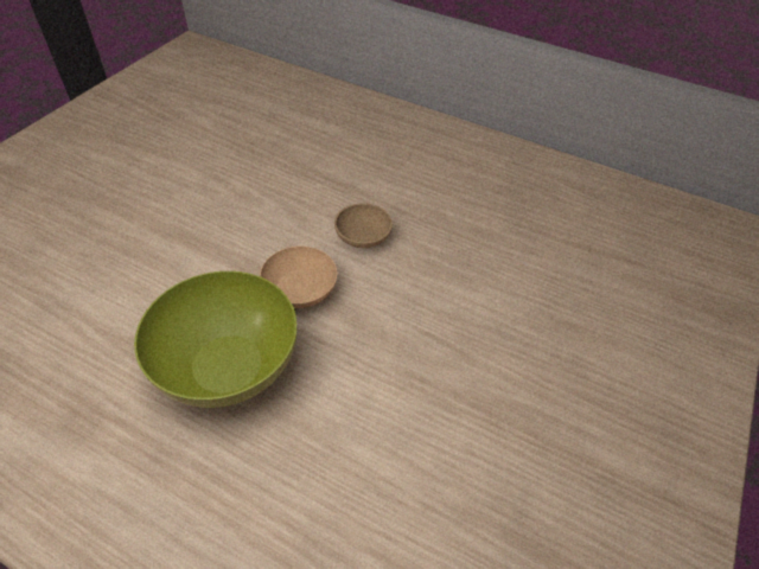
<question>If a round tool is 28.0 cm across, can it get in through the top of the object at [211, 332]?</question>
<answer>Nope</answer>
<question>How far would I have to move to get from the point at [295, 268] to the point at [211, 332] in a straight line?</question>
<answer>14.9 cm</answer>
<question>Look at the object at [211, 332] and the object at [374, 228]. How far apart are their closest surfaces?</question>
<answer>15.5 cm</answer>
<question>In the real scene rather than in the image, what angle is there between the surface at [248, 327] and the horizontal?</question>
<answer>39 deg</answer>
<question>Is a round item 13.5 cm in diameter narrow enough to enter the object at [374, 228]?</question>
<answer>Nope</answer>
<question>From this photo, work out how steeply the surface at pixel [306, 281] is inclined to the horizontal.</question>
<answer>0 deg</answer>
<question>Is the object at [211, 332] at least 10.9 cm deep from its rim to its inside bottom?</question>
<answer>Nope</answer>
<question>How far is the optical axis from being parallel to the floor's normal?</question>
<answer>41 deg</answer>
